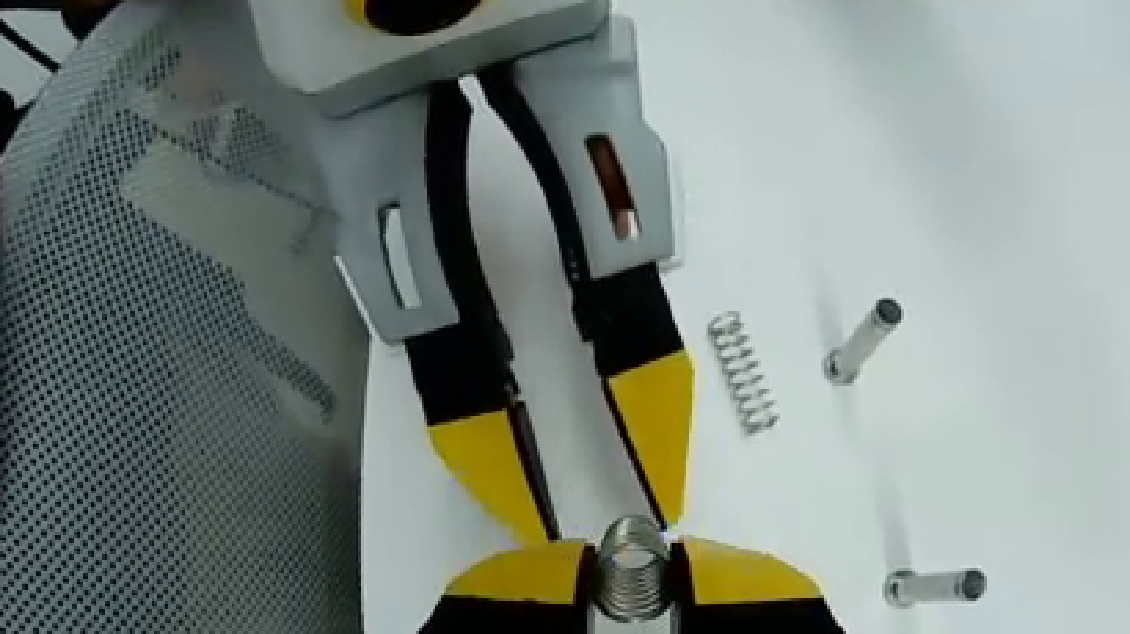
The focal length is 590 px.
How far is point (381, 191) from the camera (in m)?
0.131
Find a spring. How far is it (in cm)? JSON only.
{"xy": [734, 348], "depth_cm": 24.9}
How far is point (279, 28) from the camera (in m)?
0.084
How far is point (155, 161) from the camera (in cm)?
20.0
